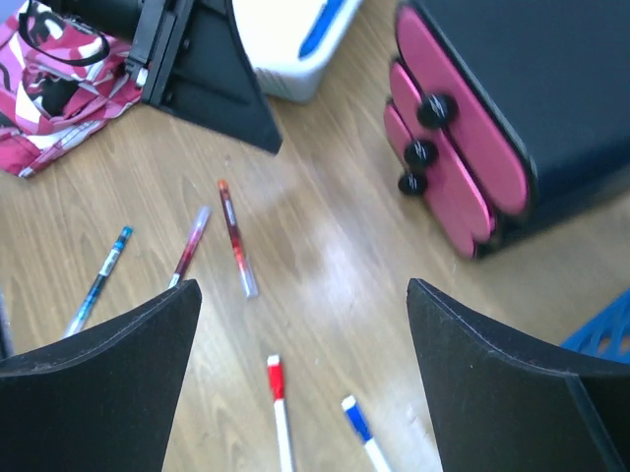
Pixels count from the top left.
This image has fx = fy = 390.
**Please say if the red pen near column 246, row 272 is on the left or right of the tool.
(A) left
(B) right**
(A)

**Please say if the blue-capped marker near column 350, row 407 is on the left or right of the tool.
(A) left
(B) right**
(B)

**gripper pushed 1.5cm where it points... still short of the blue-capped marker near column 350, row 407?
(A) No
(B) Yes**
(B)

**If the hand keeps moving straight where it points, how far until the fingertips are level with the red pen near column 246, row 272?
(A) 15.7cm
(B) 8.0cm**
(A)

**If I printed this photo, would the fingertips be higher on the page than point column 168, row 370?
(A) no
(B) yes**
(B)

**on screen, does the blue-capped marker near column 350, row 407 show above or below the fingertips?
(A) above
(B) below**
(B)

